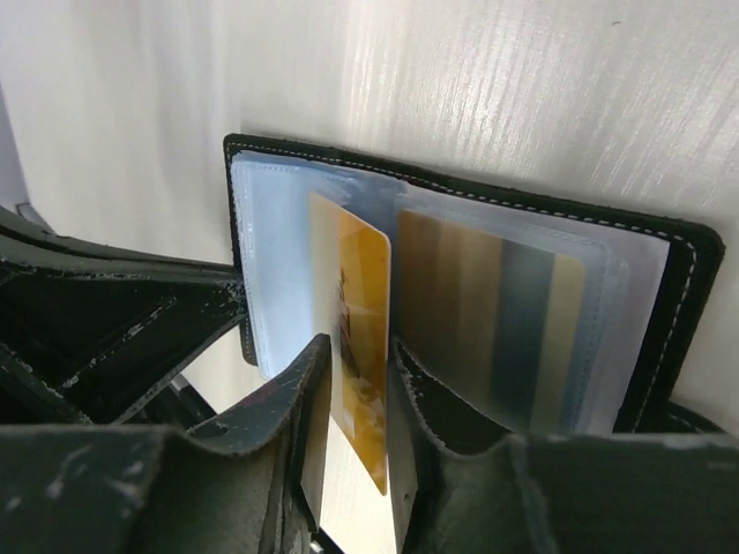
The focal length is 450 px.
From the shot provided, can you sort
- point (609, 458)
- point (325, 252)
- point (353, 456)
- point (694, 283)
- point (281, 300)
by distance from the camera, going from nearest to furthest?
point (609, 458) → point (694, 283) → point (325, 252) → point (281, 300) → point (353, 456)

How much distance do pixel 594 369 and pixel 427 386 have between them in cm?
3.7

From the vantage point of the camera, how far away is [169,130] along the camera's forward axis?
217 mm

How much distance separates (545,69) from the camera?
96mm

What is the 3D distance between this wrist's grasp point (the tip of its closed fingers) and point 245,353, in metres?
0.080

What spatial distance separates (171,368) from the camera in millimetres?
173

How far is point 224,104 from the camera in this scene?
0.587 ft

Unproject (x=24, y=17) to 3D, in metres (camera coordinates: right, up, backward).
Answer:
(-0.238, 0.182, -0.310)

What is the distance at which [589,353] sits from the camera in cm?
9.9

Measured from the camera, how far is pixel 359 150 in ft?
0.453

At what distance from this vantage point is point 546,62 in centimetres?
9.5

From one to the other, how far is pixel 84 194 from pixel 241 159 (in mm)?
246

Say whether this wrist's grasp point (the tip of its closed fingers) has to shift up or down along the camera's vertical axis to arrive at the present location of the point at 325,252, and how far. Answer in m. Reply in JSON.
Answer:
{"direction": "up", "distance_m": 0.029}

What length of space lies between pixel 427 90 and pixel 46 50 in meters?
0.314

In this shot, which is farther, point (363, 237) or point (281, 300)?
point (281, 300)

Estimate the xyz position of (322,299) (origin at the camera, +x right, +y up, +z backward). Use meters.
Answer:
(-0.015, -0.006, -0.147)

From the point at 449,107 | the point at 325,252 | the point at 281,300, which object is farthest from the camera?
the point at 281,300

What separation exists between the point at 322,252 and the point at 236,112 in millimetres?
77

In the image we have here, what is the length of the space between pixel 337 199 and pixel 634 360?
0.288 ft

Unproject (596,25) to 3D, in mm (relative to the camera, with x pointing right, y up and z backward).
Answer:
(44, 50, -87)

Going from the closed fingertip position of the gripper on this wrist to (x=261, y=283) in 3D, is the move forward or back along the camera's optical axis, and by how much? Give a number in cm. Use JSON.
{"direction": "forward", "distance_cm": 2.5}

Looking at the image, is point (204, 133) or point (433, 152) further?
point (204, 133)

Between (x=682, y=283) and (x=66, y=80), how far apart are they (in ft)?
1.162

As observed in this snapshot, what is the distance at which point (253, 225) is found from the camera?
16.5 cm

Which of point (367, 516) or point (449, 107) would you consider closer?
point (449, 107)

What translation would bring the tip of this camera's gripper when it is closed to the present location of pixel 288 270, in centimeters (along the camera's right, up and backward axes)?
(-2.5, 2.4, -1.1)

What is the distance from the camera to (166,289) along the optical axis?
0.541 ft
